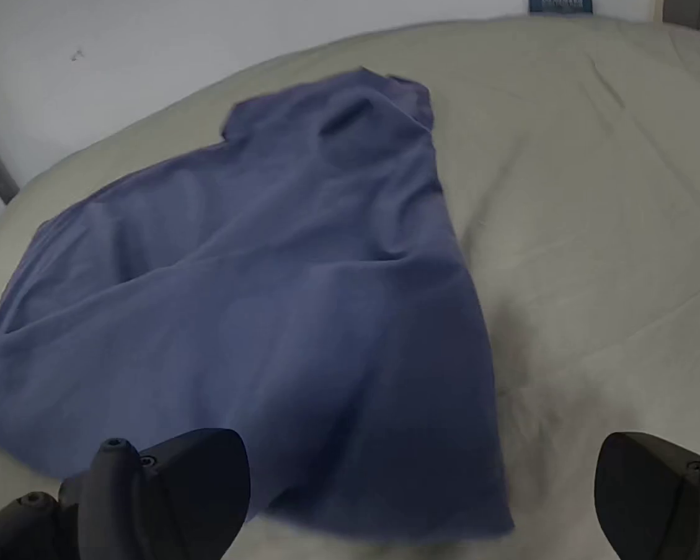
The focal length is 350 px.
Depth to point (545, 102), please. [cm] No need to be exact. approximately 26 cm
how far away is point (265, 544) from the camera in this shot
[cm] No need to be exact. approximately 12 cm
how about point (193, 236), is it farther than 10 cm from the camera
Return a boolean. true
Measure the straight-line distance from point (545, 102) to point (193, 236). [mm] approximately 314 mm
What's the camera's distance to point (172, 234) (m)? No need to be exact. approximately 0.25 m
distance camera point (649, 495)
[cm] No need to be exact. approximately 7 cm
